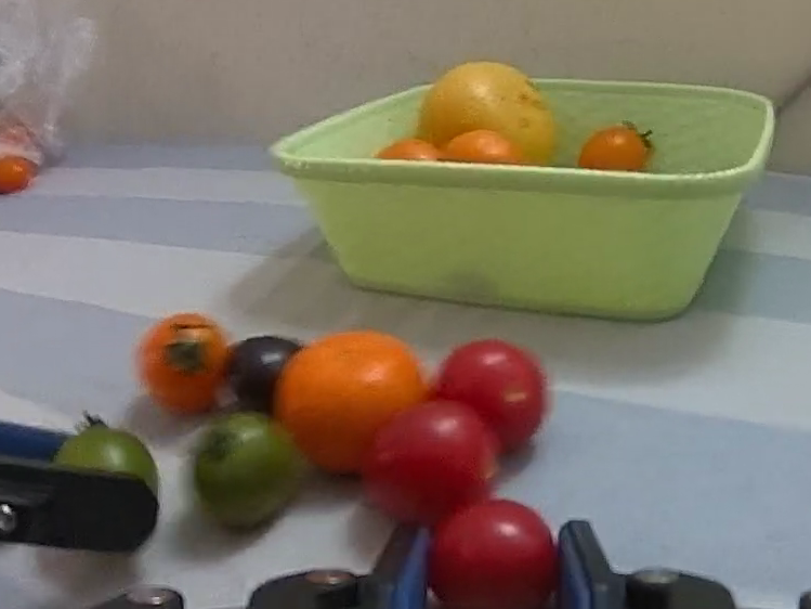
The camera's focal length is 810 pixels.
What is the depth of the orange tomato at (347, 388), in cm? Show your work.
Physical size: about 3.6 cm
Opposite edges: (297, 444), (394, 338)
Apparent size = sqrt((394 - 297)^2 + (444 - 338)^2) = 144 px
Depth = focal length * physical size / apparent size = 810 * 3.6 / 144 = 20.2 cm
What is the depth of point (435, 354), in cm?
25.6
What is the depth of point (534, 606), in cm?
14.6
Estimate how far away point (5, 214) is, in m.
0.445
